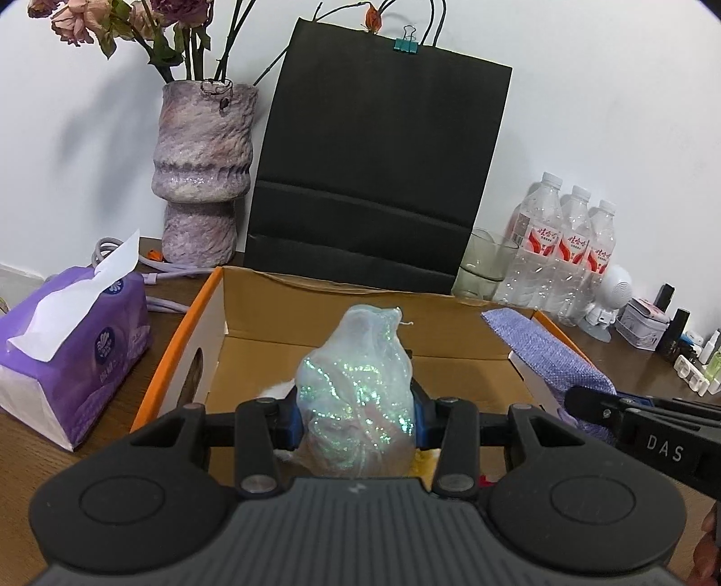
the iridescent organza pouch at (356, 388) z distance from camera (m): 0.115
the cardboard box at (212, 307) camera range (m): 0.243
estimated 3D distance, the cardboard box at (212, 307) to the iridescent organza pouch at (356, 388) (m): 0.171
additional distance the surface at (353, 341) beyond the surface at (465, 524) (m): 0.080
the surface at (374, 87) range from camera (m): 0.309
straight-line distance the surface at (353, 341) to the surface at (465, 524) (m): 0.086
